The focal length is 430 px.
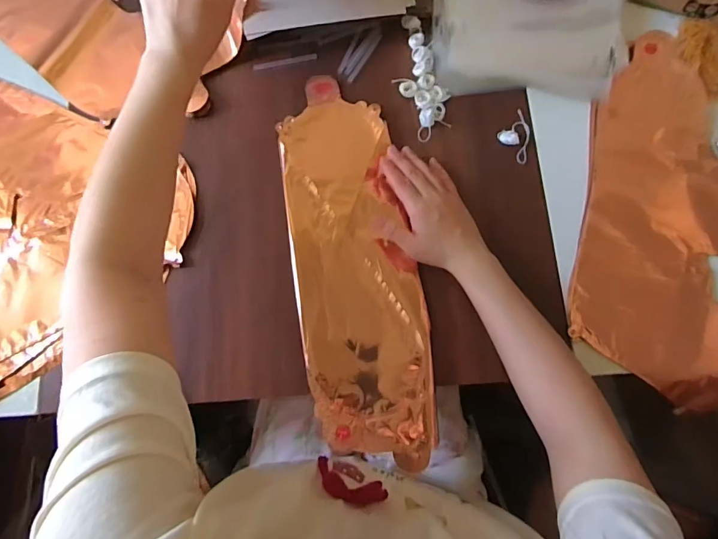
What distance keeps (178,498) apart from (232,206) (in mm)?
322

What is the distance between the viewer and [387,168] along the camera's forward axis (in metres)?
0.472

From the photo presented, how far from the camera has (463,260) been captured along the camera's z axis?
44.6 centimetres

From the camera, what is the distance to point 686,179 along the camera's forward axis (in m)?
0.520

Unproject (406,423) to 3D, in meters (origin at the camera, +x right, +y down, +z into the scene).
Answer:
(0.049, 0.160, 0.444)

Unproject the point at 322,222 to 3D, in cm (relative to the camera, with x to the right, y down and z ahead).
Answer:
(-4.1, -5.4, 49.0)

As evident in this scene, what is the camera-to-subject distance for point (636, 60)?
54.5 cm

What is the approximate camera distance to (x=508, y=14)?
535 millimetres

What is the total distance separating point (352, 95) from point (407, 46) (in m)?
0.099

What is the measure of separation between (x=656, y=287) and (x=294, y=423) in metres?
0.484

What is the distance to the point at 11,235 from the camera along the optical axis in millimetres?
479

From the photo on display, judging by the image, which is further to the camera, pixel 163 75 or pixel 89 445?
pixel 163 75

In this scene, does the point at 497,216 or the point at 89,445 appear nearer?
the point at 89,445

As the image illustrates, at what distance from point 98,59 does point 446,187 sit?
456 mm

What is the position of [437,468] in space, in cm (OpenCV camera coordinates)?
(10.3, 26.0, 56.2)

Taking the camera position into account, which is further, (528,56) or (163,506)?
(528,56)

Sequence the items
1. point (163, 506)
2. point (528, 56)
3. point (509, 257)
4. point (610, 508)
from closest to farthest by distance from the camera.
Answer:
point (163, 506)
point (610, 508)
point (509, 257)
point (528, 56)

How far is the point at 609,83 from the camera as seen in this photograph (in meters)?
0.531

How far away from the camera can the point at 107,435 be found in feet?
0.810

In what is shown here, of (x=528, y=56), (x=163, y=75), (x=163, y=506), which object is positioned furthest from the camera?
(x=528, y=56)

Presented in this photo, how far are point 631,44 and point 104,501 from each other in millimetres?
720

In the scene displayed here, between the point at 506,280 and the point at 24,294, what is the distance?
51.2 centimetres

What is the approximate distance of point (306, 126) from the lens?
51.9 centimetres
